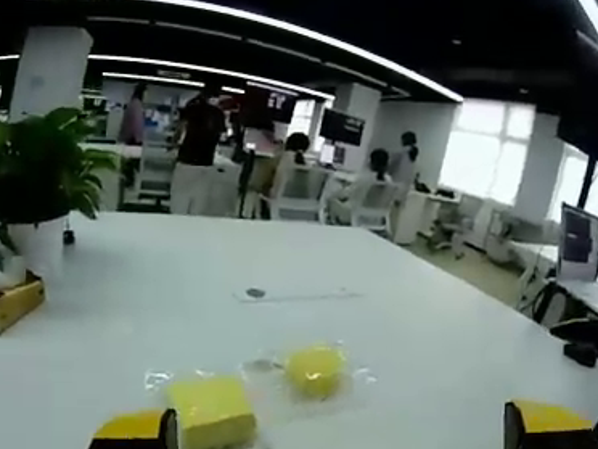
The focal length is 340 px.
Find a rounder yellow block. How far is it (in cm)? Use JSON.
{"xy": [314, 369], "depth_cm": 43.1}
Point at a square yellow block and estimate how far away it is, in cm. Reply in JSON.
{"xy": [214, 412], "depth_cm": 30.6}
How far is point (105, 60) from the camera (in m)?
4.303
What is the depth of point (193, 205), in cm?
285.9
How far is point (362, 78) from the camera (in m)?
6.025
